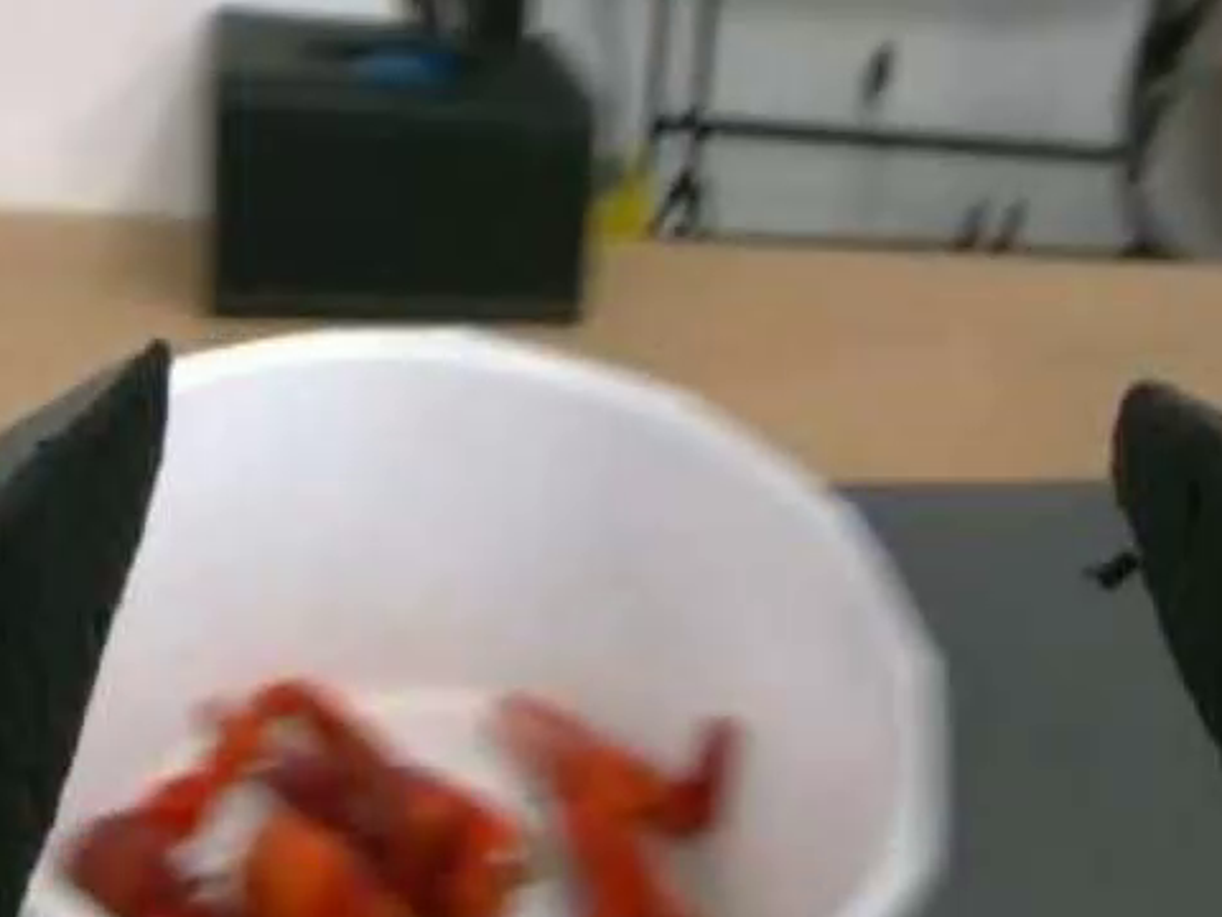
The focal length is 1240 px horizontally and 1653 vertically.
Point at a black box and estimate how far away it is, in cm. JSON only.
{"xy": [403, 174], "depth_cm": 62.8}
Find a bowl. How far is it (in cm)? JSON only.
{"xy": [428, 526], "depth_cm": 40.6}
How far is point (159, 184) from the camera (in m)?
0.738
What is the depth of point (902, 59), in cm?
320.1
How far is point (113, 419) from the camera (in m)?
0.117
